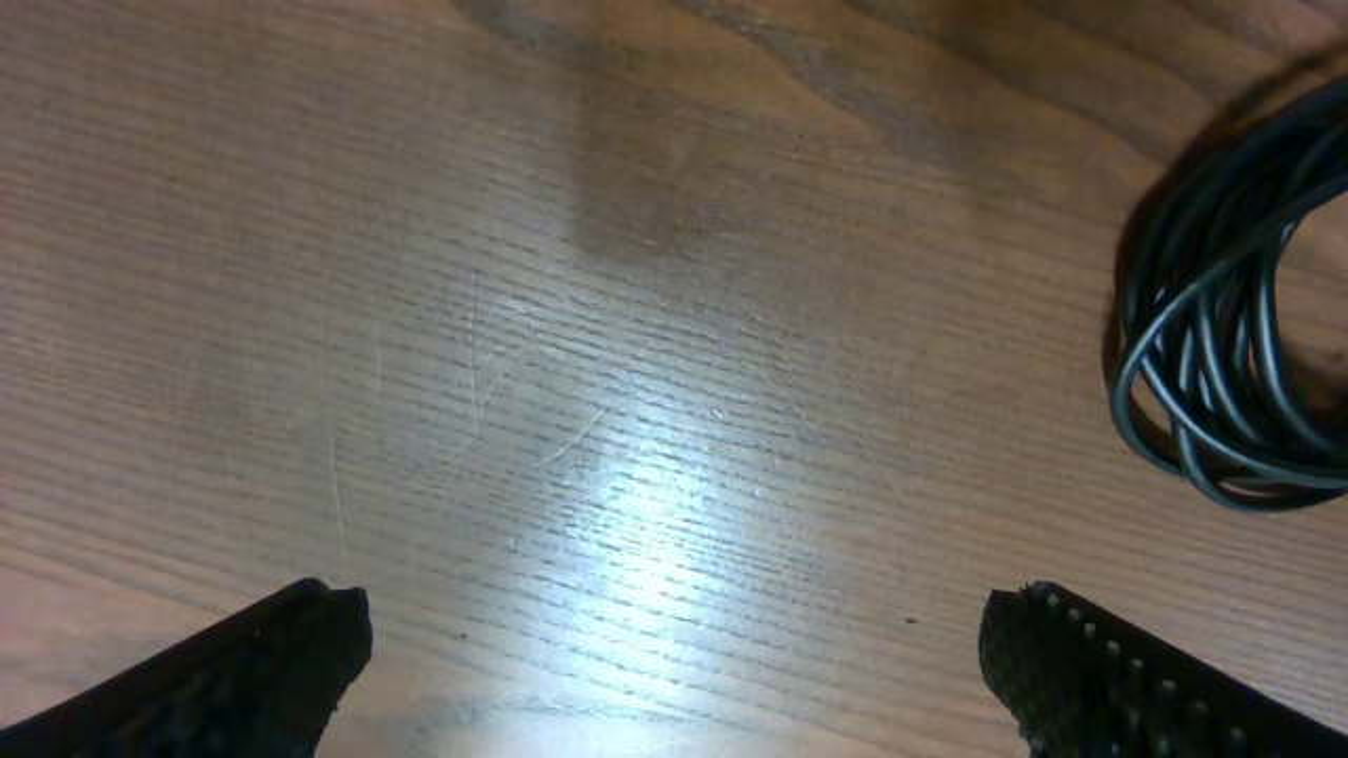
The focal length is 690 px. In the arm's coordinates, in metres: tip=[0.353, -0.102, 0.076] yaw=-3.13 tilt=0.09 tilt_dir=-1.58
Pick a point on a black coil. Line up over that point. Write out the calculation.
Black coil: at (1260, 453)
Going straight down, the gripper lands at: (675, 390)
Gap right in the image ≈ 0.135 m
Gap up in the image ≈ -0.005 m
Image right, in the arm's axes = (cos(yaw), sin(yaw)) = (cos(-3.13), sin(-3.13)) = (-1.000, -0.012)
Image up, in the arm's axes = (-sin(yaw), cos(yaw)) = (0.012, -1.000)
Move = gap right × image right + gap up × image up = 0.135 × (-1.000, -0.012) + (-0.005) × (0.012, -1.000) = (-0.135, 0.003) m
New position = tip + move = (0.353, -0.102) + (-0.135, 0.003) = (0.218, -0.099) m
Distance to move = √((-0.135)² + 0.003²) = 0.135 m
Lined up already (within 0.02 m)? 0.135 ≥ 0.02, so no
